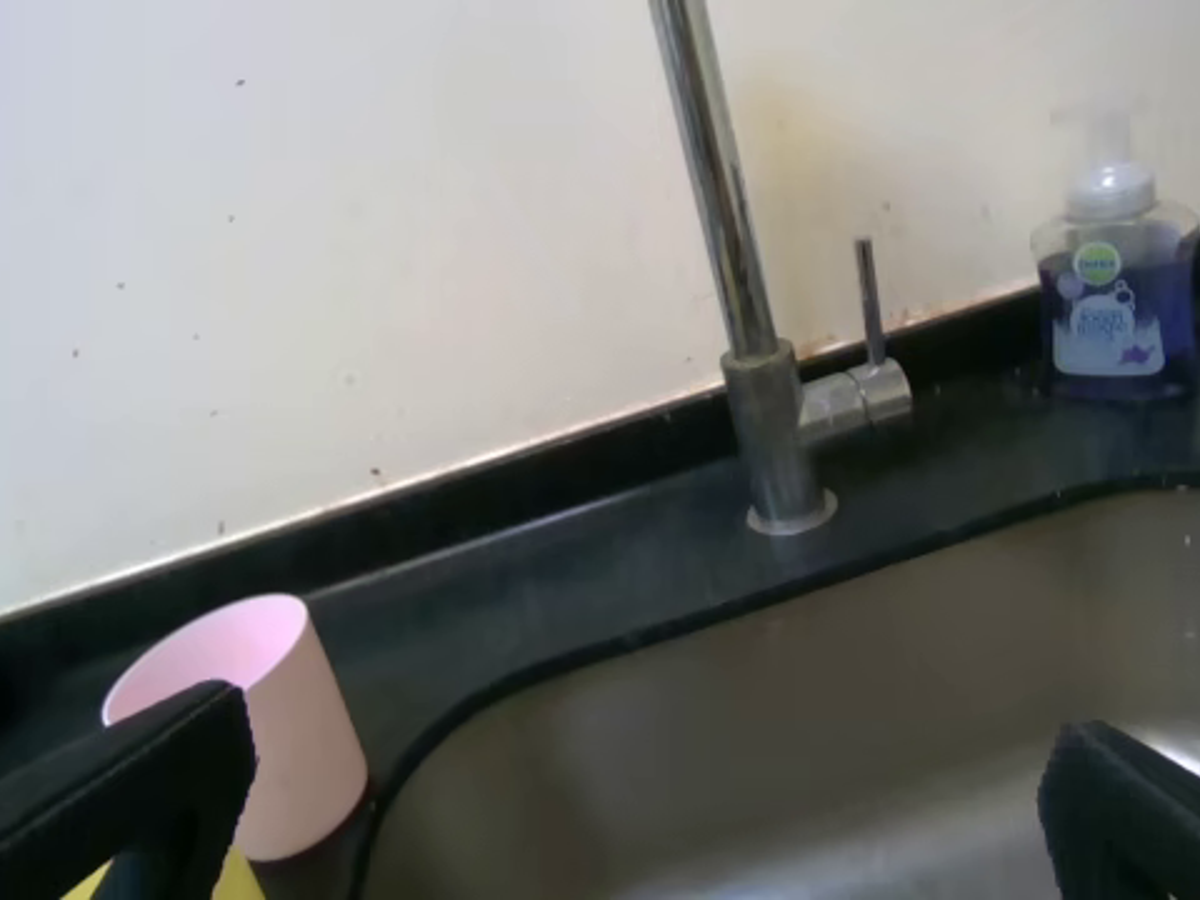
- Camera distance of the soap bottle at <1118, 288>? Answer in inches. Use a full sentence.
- The soap bottle at <1118, 288> sits 16.1 inches from the camera.
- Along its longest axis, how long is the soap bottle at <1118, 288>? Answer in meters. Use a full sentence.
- A ruler laid along the soap bottle at <1118, 288> would read about 0.144 meters.
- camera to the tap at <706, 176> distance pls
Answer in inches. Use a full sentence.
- The camera sees the tap at <706, 176> at a depth of 14.0 inches.
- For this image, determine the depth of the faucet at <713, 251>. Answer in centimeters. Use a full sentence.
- From where the picture was taken, the faucet at <713, 251> is about 37.1 centimeters away.
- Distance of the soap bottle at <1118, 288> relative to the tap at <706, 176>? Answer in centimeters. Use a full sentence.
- The distance from the tap at <706, 176> to the soap bottle at <1118, 288> is 22.2 centimeters.
